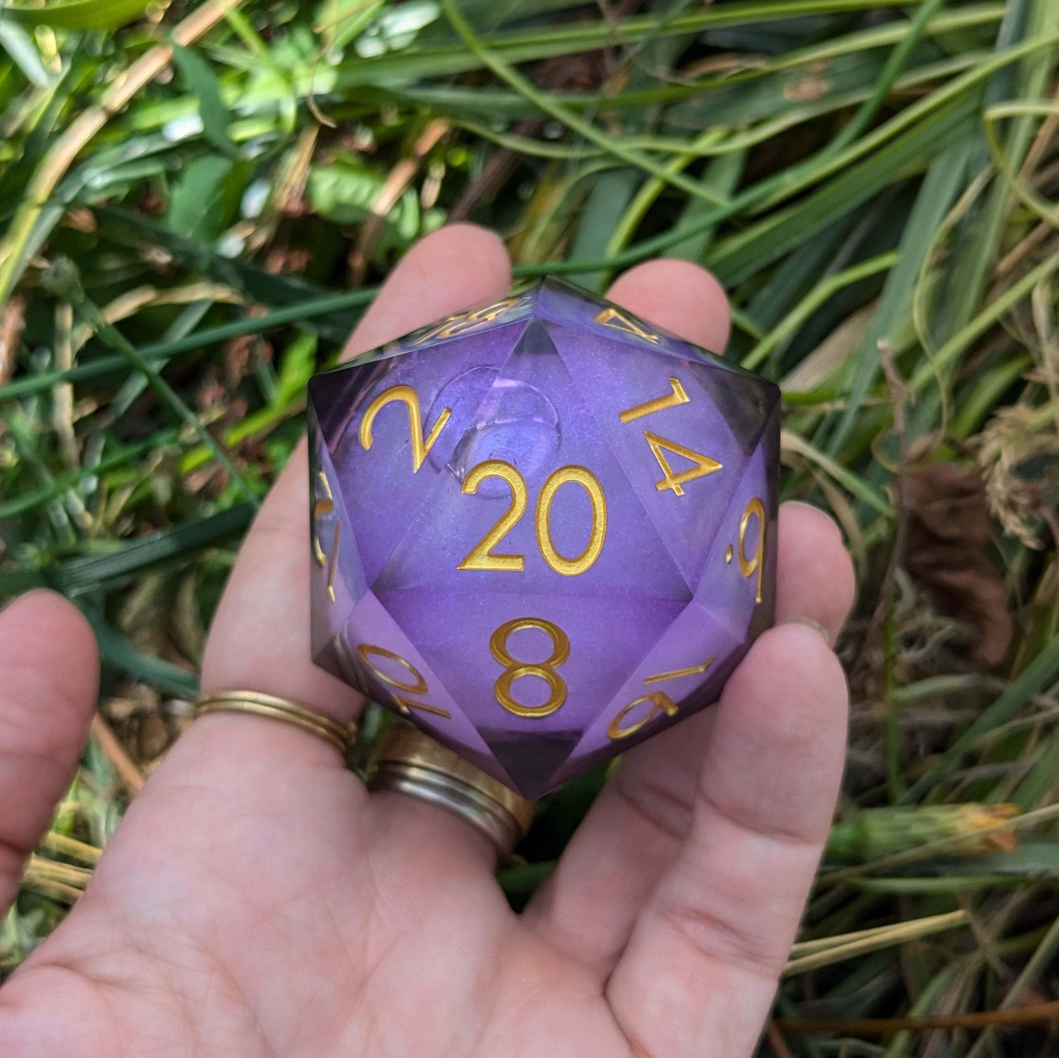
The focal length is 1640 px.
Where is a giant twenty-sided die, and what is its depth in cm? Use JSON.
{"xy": [542, 530], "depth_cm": 14.9}
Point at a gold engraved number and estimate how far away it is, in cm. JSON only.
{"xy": [543, 519], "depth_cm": 15.0}
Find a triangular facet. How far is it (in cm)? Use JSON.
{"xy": [534, 499], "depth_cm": 15.0}
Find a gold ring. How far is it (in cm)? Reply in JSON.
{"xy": [450, 785], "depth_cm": 18.5}
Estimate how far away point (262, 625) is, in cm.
18.3
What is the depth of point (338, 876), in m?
0.173
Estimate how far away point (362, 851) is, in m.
0.177
